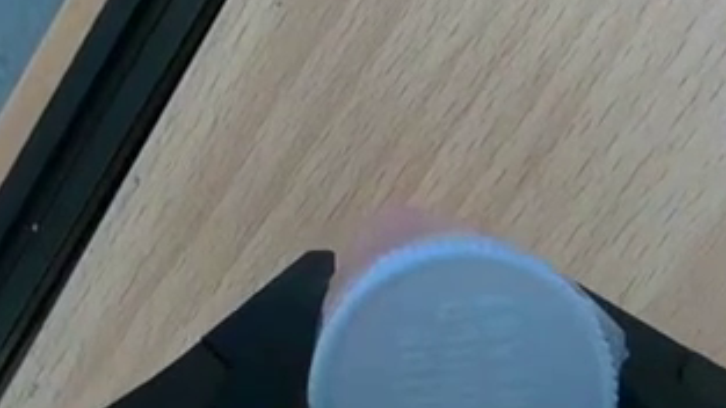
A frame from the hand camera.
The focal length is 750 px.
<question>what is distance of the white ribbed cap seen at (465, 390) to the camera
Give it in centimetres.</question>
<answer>6.2 centimetres</answer>
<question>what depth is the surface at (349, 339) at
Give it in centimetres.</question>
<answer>6.2 centimetres</answer>
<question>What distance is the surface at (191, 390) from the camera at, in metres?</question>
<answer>0.066 metres</answer>
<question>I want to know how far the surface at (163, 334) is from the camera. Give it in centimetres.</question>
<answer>14.7 centimetres</answer>
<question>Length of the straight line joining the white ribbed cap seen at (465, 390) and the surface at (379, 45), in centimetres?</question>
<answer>8.4 centimetres</answer>
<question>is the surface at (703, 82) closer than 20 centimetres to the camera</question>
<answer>yes</answer>
